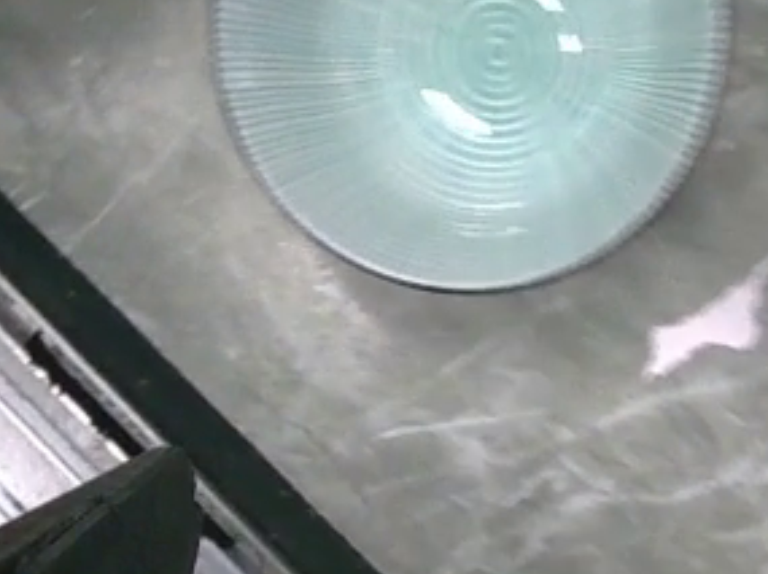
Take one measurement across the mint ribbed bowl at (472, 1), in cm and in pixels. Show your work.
True span ≈ 11.3 cm
Opposite edges: (216, 22), (726, 22)
Span in the image = 726 - 216 = 510 px
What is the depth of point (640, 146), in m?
0.249
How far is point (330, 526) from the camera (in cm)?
32.7
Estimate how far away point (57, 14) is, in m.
0.301
